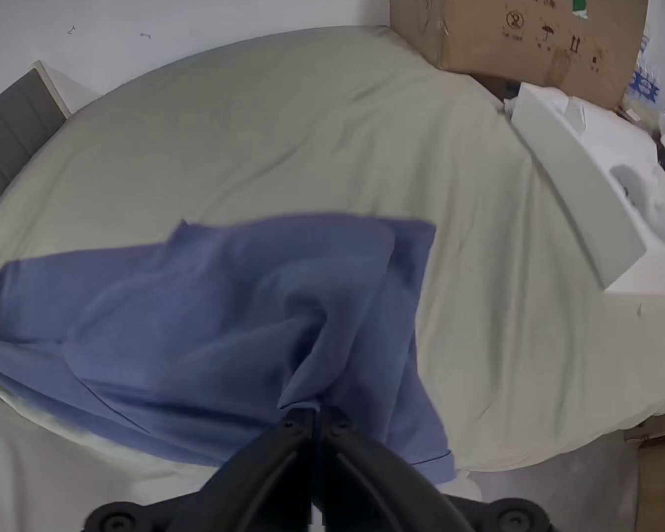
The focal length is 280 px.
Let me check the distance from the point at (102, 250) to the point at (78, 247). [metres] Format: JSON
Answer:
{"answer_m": 0.056}
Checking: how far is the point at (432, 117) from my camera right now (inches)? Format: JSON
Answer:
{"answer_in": 12.5}
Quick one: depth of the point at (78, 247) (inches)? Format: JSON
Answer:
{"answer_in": 9.4}
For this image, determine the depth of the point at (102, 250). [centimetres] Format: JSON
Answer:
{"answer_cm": 22.9}
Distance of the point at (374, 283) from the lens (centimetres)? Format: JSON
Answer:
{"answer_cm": 15.8}
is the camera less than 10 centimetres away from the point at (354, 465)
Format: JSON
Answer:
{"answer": true}
